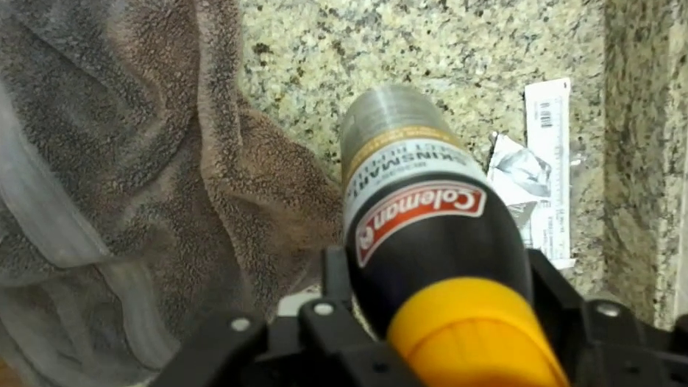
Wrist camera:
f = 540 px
From the camera's viewpoint, the farther of pixel (133, 318) and the yellow lid at pixel (477, 331) is pixel (133, 318).
The camera sees pixel (104, 163) at a depth of 39.7 cm.
From pixel (104, 163) to the bottle at pixel (425, 206) it is 32.1 cm.
Comparing pixel (62, 352) and the bottle at pixel (425, 206), the smaller distance from the camera belongs to the bottle at pixel (425, 206).
A string stretched from the yellow lid at pixel (477, 331) to pixel (133, 318) would measure 40.2 cm.
